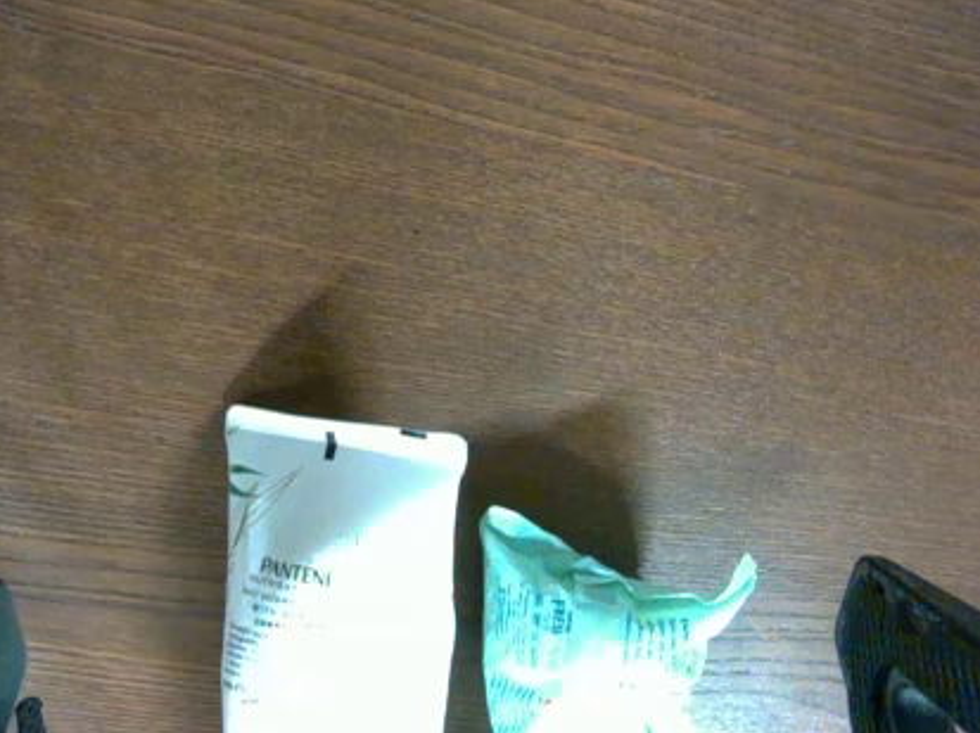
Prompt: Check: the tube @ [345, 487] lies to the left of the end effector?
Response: Yes.

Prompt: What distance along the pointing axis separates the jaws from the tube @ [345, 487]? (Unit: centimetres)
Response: 10 centimetres.

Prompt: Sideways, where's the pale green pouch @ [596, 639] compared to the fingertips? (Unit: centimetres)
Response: 5 centimetres right.

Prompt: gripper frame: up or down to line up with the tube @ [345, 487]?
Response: Down.

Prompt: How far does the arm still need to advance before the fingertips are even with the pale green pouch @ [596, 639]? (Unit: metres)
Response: 0.08 metres.

